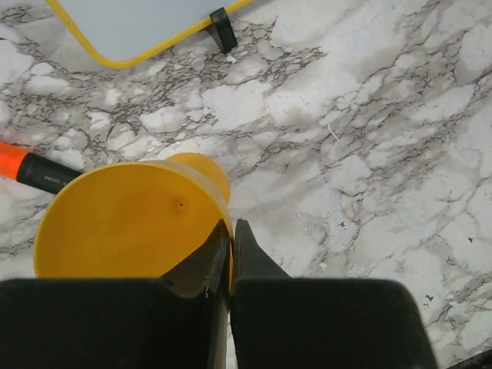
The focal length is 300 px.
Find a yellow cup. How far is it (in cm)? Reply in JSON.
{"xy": [128, 219], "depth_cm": 16.2}
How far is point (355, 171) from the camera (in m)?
0.30
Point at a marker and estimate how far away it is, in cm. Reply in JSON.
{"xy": [28, 168], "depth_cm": 24.9}
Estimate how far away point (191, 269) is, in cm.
8.6
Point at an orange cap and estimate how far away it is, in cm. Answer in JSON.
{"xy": [12, 155], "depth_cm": 24.8}
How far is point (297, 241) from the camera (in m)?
0.30
